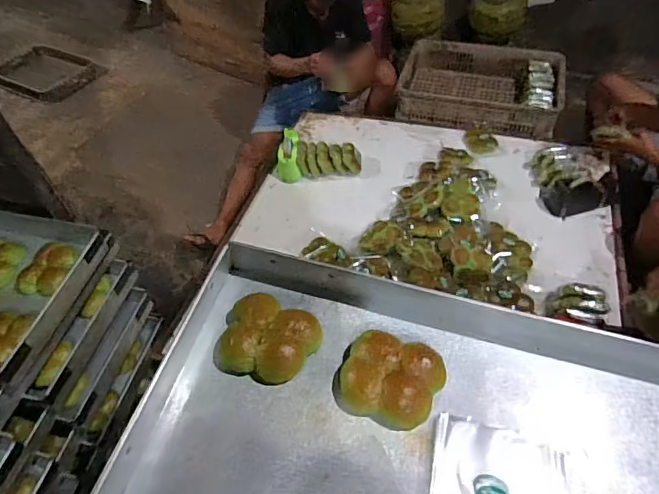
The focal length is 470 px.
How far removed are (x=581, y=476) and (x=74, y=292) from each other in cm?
93.3

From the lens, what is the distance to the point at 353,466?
1.837 feet

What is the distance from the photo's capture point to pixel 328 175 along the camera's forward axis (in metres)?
1.735

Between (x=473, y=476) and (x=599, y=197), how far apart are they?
134.2 centimetres

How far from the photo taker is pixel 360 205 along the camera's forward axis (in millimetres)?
1633

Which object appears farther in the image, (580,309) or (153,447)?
(580,309)

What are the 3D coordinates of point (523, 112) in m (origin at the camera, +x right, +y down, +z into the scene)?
(0.758, -0.529, 1.833)

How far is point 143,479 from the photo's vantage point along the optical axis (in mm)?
546

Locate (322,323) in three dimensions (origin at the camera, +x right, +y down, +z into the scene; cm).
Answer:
(-1.0, 10.4, 66.3)

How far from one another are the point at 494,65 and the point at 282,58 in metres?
0.965

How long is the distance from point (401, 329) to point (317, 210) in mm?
1051

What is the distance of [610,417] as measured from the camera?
0.589 m

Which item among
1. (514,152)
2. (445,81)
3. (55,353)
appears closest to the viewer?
(55,353)

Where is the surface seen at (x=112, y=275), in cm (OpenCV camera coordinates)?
(-52.2, 6.6, 113.1)

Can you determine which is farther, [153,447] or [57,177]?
[57,177]

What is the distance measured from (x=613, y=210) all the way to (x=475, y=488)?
1.364m

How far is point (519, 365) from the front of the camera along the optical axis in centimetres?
62.6

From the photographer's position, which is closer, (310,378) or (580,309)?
(310,378)

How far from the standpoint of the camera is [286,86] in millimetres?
2063

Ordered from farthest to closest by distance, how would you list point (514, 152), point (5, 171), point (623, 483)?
point (514, 152), point (5, 171), point (623, 483)

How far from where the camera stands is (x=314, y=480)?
55.4cm

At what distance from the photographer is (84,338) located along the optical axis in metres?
1.059

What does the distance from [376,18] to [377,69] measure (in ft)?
1.986
